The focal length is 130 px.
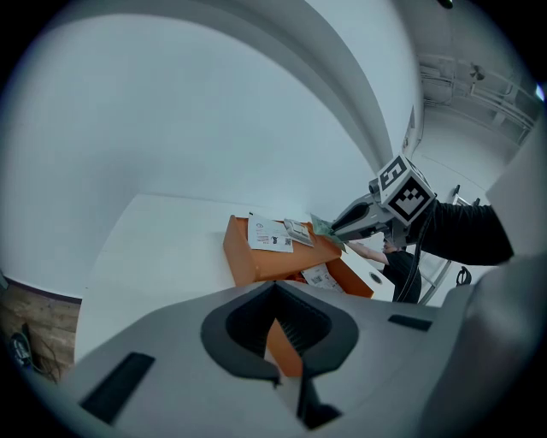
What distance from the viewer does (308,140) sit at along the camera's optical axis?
540 mm

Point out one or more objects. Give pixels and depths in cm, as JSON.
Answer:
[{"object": "tray", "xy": [256, 261], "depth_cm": 17.1}]

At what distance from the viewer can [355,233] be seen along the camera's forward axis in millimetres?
221

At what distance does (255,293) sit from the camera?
82 mm

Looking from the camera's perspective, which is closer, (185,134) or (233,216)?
(233,216)

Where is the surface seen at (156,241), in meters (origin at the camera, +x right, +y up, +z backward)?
(-0.234, -0.047, -0.205)

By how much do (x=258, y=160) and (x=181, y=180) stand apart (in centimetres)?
28.6

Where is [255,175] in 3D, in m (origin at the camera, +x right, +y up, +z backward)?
(-0.075, 0.171, -0.500)

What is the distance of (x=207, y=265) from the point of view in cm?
22.0

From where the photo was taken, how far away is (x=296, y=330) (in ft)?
0.254

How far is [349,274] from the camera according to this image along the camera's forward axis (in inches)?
10.79

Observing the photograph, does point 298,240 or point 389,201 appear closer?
point 389,201

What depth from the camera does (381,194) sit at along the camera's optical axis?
16.2 centimetres

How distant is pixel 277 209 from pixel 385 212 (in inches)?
19.86

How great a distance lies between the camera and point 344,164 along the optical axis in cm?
77.4

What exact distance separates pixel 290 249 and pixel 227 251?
0.126 metres

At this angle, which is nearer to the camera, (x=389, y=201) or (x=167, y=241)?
(x=389, y=201)

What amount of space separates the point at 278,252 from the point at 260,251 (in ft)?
0.108
